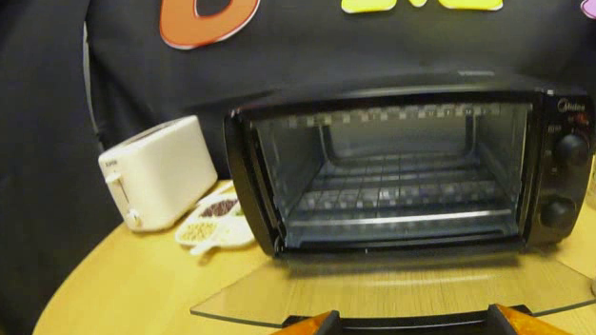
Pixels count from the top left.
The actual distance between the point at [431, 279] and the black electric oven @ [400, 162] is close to 211 millimetres.
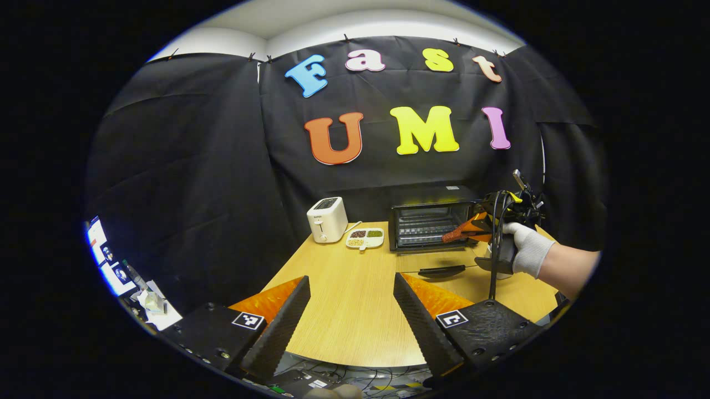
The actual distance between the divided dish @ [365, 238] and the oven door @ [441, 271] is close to 334 millimetres.
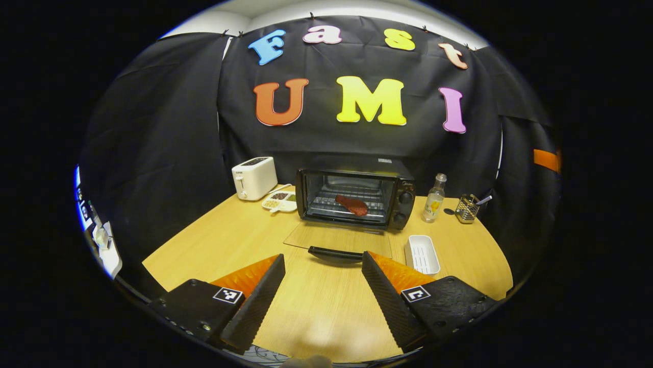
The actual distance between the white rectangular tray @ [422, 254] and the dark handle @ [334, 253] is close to 232 millimetres.
